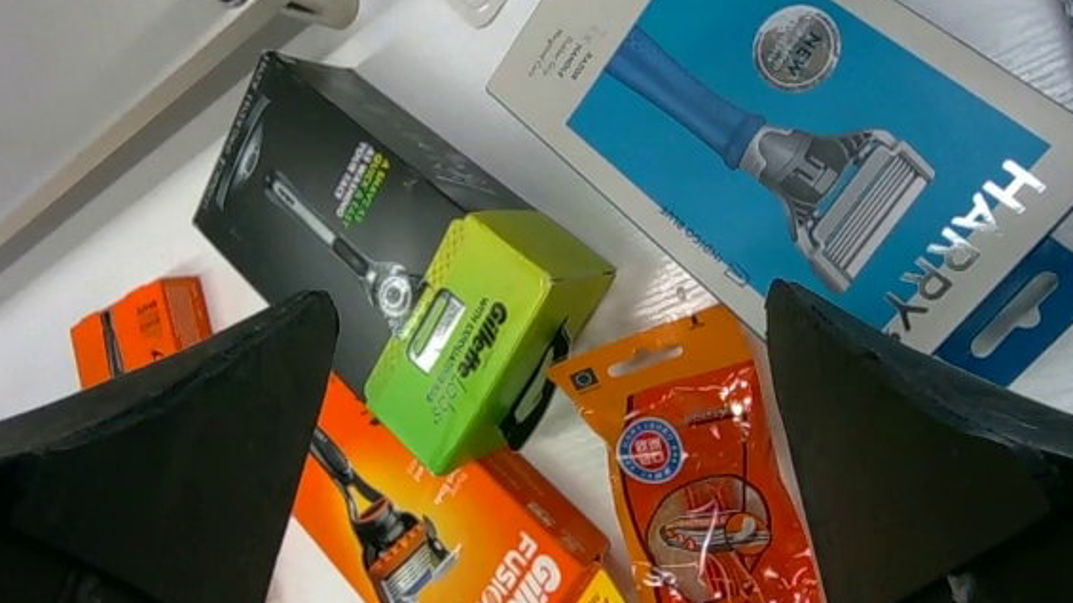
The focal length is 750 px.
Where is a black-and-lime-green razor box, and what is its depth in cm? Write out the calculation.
Location: (459, 385)
Edge pixels: (416, 304), (545, 373)
Apparent size = √((545 − 416)² + (373 − 304)²) = 146 px
True size ≈ 5.8 cm
Depth = focal length × true size / apparent size = 750 × 5.8 / 146 = 29.8 cm
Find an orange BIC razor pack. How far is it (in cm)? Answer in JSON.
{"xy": [670, 395], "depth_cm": 28.1}
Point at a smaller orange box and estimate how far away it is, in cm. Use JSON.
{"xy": [160, 319], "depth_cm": 42.3}
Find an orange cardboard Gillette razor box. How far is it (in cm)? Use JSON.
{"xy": [476, 560], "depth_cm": 31.9}
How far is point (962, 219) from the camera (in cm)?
22.7
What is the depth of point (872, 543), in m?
0.097
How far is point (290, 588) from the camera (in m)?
0.404
